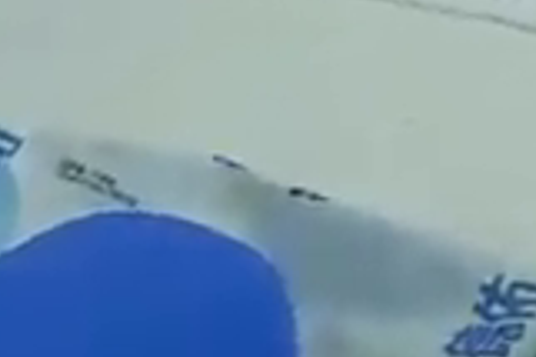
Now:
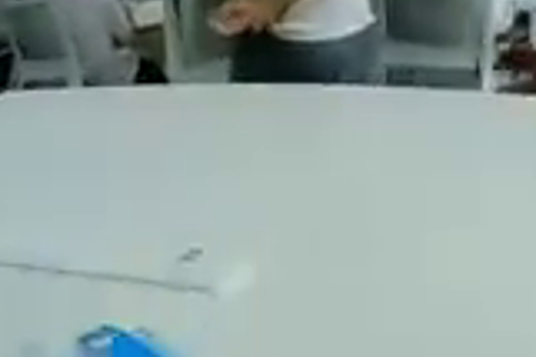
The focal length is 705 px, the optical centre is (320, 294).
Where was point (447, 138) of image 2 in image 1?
out of view
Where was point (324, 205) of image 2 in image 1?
out of view
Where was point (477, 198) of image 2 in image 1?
out of view
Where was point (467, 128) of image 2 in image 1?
out of view
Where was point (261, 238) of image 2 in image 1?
out of view
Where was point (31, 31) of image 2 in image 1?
out of view
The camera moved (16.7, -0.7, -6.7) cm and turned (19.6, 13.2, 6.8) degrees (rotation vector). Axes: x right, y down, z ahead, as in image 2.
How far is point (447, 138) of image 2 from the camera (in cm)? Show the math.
Same point in image 1: out of view, so can't triangulate
Depth by eye ≈ 68.4 cm
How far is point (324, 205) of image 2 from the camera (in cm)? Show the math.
Same point in image 1: out of view, so can't triangulate
Depth by eye ≈ 50.9 cm
